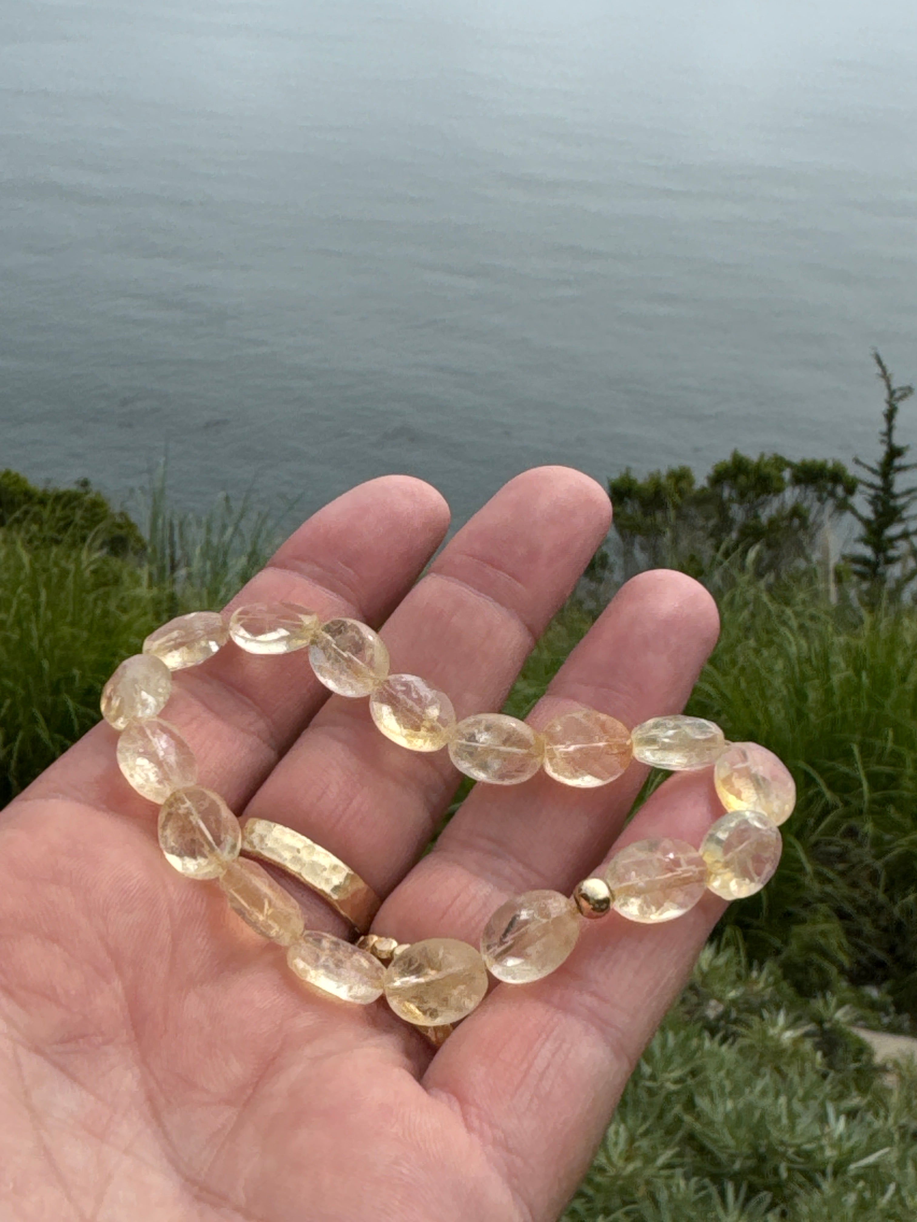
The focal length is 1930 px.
What is the distance between the camera and the tumbled stone bead at [435, 981]? Roughly is fine.
Answer:
24 centimetres
Check if the gold band ring at [313, 869] is closer to camera than pixel [853, 830]. Write 1 for yes and 0 for no.
Answer:
1
What distance separates the gold band ring at [313, 869] from the beaded bracelet at [478, 754]? Roughly is fine.
Answer:
3 centimetres
Based on this photo, what's the distance between the tumbled stone bead at [435, 981] and pixel [405, 527]? Roughly is fine.
Answer:
7 centimetres
Between pixel [884, 745] and the beaded bracelet at [478, 754], which is at greater depth?
Answer:
pixel [884, 745]
Could you work out the distance between pixel [176, 810] and pixel [853, 830]? Roughly is fine.
Answer:
13 centimetres
Pixel [176, 810] is how far from the camera? Roughly is fine.
Answer:
26 centimetres
